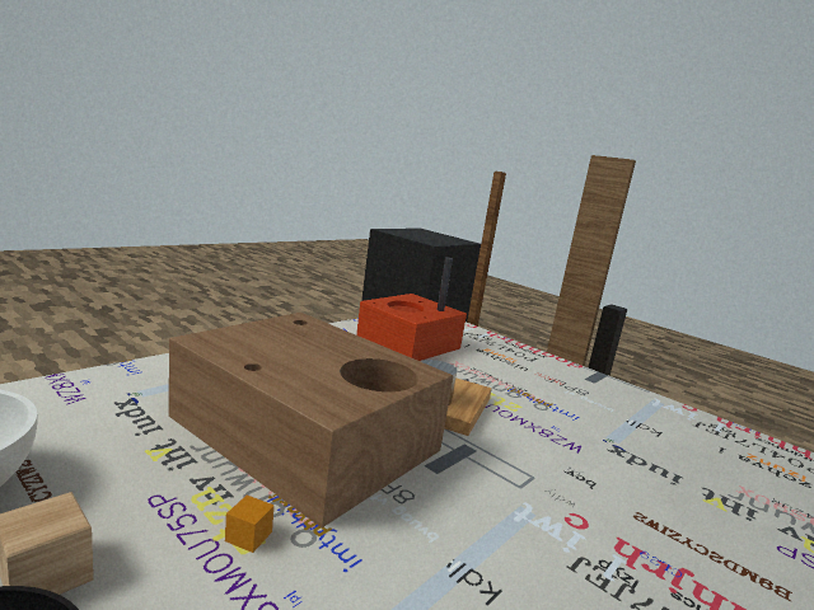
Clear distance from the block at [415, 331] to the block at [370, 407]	12 cm
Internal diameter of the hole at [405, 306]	4 cm
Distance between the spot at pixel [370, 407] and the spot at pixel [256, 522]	9 cm
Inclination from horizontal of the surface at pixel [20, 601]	72°
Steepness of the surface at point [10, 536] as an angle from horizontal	1°
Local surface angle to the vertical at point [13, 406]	6°
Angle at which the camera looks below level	16°
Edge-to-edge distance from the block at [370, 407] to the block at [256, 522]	2 cm
